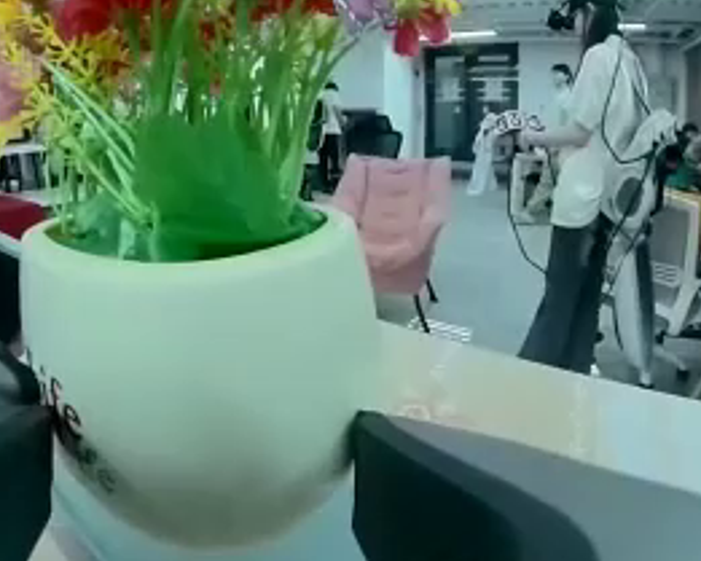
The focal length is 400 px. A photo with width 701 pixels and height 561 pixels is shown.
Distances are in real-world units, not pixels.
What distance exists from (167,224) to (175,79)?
32 mm

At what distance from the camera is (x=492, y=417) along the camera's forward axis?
0.431m

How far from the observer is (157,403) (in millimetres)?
70

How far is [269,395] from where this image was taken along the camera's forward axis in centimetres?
7.7

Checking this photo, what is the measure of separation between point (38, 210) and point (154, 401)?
179.8 centimetres

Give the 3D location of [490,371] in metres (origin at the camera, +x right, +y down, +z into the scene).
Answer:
(0.171, 0.111, 0.512)

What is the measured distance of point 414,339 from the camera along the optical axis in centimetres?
57.5

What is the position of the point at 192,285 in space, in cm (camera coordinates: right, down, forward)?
(-2.7, 0.1, 6.5)

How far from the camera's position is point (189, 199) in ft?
0.261

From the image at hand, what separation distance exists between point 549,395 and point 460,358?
0.116 metres

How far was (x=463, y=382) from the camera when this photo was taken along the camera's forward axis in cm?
48.7

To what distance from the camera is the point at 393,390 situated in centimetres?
46.5

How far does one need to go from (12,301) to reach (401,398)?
38.9 centimetres

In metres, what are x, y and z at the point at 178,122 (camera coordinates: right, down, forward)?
(-0.035, -0.033, 0.074)

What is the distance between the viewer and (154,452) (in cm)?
7.4

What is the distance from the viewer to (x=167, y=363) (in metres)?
0.068

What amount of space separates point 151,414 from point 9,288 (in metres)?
0.147
